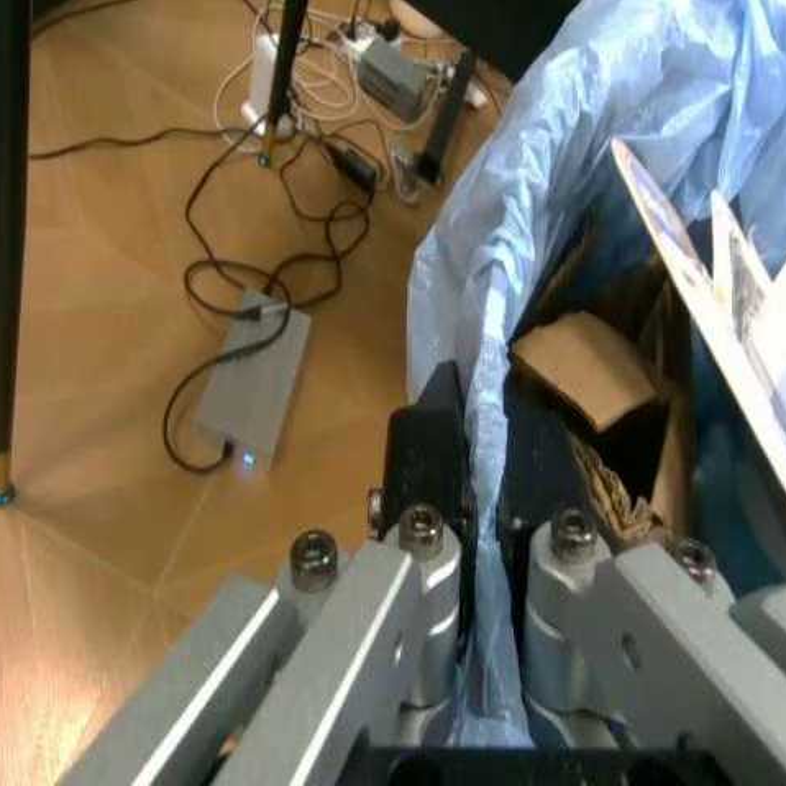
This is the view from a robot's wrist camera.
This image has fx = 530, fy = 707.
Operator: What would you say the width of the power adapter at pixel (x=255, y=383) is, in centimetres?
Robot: I'd put it at 13.1 centimetres.
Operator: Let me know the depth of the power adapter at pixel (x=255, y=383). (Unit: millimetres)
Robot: The camera is 937 millimetres from the power adapter at pixel (x=255, y=383).
